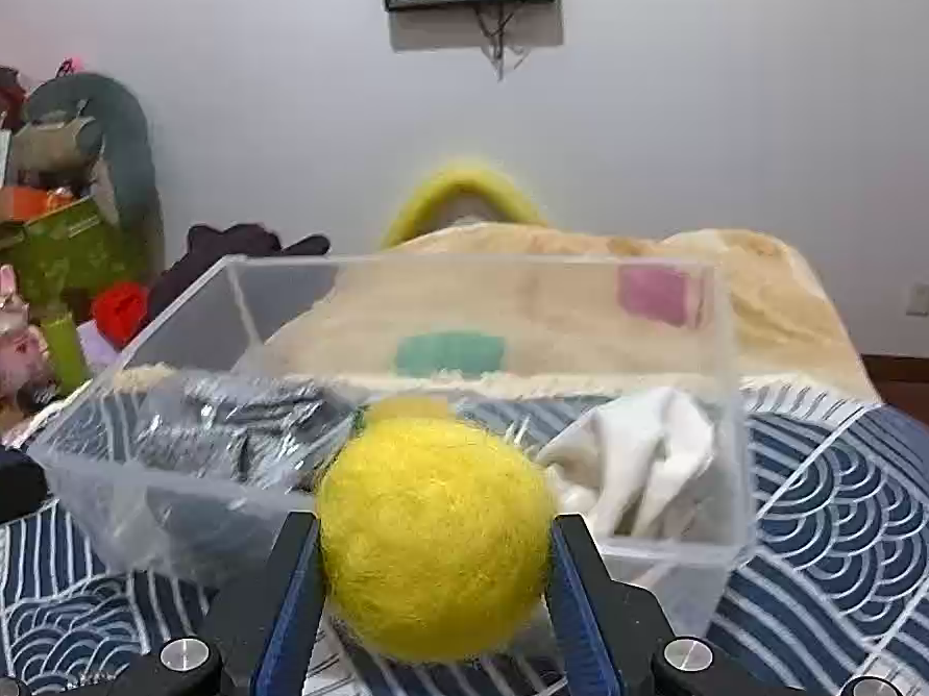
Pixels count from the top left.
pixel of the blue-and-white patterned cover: 863,521
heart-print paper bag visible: False.
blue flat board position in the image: Not in view.
